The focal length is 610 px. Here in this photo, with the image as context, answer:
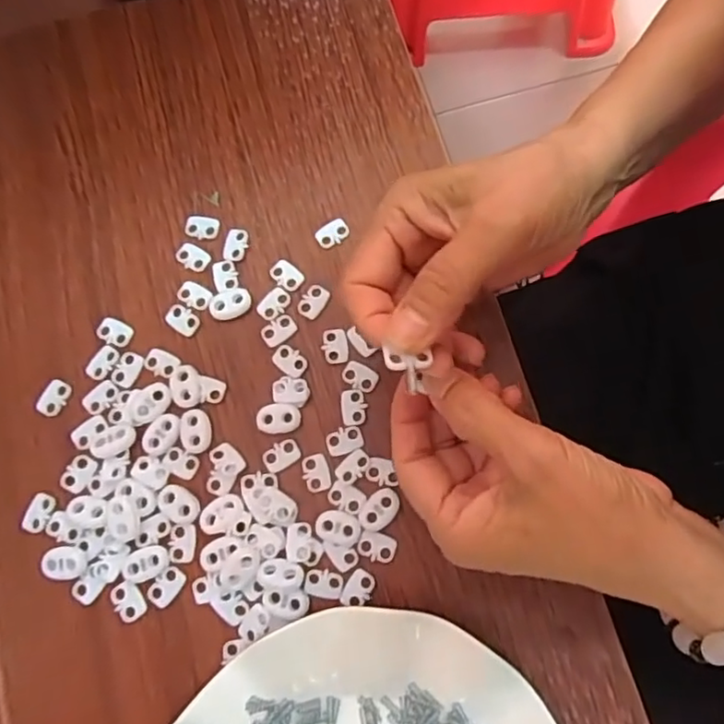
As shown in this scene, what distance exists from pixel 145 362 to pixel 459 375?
0.183m

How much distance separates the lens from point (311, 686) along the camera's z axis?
0.954 ft

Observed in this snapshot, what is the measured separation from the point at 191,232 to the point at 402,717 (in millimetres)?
274

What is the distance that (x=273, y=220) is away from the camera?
358mm

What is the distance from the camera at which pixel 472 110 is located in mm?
928

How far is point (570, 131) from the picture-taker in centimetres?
24.7

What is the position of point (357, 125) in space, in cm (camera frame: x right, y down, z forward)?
(-0.2, -14.5, 36.6)

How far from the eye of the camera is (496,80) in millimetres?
937

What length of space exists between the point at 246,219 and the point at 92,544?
0.621 ft

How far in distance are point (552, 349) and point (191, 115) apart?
0.263m

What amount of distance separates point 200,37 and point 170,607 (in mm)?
332

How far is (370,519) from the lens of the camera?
310mm

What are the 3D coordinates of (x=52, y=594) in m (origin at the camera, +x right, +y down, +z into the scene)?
(-0.150, 0.113, 0.322)

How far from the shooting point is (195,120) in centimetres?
37.7

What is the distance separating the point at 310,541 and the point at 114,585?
0.099m

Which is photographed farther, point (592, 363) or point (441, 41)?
point (441, 41)

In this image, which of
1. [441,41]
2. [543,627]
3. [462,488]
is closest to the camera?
[462,488]

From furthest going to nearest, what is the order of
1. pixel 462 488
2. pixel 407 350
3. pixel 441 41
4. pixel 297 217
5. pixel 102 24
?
pixel 441 41
pixel 102 24
pixel 297 217
pixel 462 488
pixel 407 350

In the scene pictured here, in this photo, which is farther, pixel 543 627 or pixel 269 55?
pixel 269 55

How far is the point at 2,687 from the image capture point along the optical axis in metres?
0.321

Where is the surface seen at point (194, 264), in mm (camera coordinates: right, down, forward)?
(-93, -56, 352)

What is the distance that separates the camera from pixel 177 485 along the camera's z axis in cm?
32.6

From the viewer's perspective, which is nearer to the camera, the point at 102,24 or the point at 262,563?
the point at 262,563
